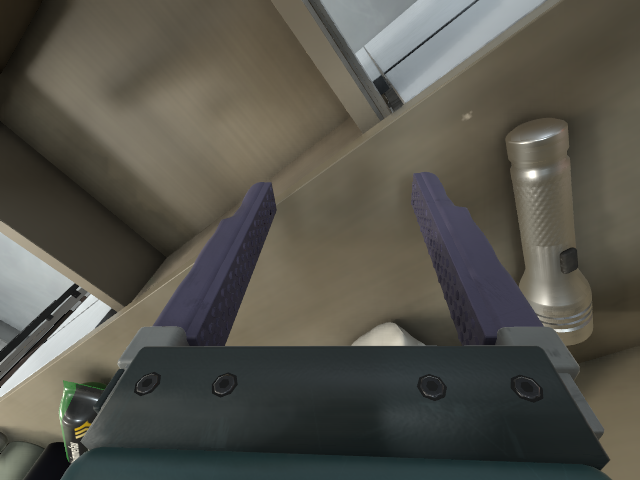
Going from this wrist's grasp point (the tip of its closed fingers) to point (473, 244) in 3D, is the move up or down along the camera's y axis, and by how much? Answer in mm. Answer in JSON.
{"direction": "down", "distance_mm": 26}

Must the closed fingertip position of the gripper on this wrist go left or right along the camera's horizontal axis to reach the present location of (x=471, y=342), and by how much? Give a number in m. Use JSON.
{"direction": "right", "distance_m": 0.029}

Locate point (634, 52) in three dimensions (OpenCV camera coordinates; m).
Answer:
(0.169, -0.101, 0.172)

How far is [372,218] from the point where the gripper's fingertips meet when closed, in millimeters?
80

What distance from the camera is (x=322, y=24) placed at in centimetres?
24.5

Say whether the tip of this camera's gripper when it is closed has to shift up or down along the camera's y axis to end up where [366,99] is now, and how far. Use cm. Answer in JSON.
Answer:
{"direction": "up", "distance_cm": 7.7}

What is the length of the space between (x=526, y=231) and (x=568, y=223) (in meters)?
0.022

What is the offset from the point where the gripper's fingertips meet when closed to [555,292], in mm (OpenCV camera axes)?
(151, 61, 53)

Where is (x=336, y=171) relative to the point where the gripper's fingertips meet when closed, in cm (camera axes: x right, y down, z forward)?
(0.0, -2.3, 5.6)

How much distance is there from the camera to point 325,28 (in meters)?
0.250

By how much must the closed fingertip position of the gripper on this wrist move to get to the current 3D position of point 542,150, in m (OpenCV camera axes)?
(0.111, -0.024, 0.009)

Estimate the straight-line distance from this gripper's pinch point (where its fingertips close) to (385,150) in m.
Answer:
0.065

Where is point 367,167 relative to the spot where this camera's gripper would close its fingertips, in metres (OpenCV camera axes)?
(0.021, -0.025, 0.053)

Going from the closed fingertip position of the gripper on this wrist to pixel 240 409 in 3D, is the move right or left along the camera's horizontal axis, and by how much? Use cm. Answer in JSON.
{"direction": "left", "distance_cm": 2.5}

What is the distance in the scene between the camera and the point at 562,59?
6.92 inches

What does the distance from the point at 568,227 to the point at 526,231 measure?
2.2 centimetres

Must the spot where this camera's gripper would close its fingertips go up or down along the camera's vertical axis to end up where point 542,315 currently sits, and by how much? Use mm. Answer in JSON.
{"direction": "down", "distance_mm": 80}

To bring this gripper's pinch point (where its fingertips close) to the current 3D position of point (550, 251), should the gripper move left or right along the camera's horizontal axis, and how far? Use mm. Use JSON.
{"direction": "right", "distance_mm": 138}

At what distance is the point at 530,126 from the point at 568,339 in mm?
158

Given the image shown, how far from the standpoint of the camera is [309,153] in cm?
33.6
